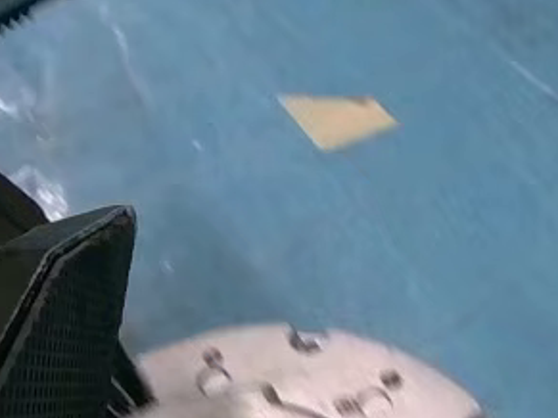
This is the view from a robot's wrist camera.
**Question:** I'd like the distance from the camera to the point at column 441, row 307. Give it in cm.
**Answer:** around 18.1 cm

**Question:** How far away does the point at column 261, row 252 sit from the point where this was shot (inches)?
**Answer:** around 7.9 in

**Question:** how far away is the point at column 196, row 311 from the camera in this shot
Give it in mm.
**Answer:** around 190 mm

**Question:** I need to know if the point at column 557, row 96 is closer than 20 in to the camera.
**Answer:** yes

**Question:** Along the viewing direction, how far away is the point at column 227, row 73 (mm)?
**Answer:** around 248 mm

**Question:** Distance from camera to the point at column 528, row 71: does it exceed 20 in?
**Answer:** no

